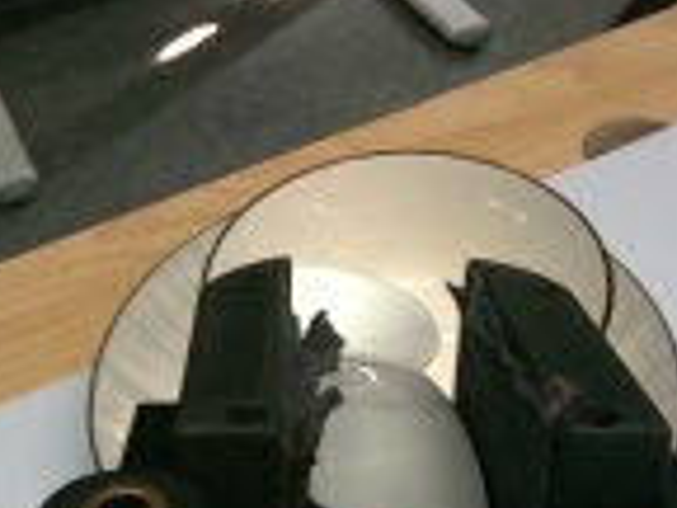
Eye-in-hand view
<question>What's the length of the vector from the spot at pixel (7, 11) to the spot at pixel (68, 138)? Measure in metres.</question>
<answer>0.435m</answer>
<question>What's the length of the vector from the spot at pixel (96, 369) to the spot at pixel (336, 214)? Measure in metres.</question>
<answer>0.091m</answer>
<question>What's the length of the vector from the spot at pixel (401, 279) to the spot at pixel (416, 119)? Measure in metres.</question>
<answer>0.180m</answer>
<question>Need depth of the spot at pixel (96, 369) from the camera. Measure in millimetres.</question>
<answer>321mm</answer>
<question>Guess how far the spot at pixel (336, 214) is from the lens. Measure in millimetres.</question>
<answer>327mm</answer>
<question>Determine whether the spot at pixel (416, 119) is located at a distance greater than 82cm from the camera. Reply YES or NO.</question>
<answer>NO</answer>
